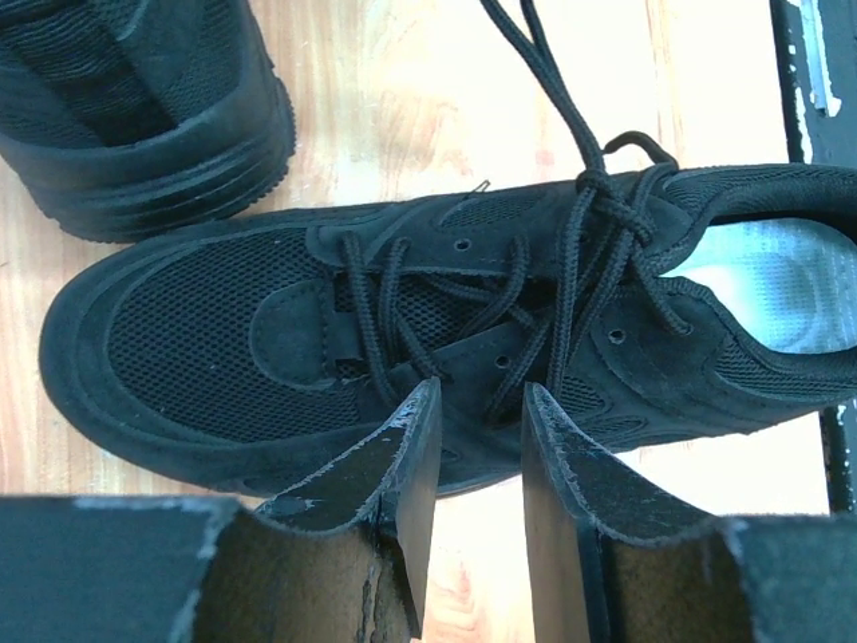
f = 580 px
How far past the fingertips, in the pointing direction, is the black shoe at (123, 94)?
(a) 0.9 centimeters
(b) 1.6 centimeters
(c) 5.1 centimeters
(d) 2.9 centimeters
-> c
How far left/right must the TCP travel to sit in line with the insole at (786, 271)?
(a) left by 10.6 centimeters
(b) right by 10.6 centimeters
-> b
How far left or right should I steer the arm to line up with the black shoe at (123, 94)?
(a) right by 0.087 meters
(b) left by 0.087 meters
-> b
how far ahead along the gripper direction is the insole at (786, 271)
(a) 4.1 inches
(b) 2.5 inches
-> b
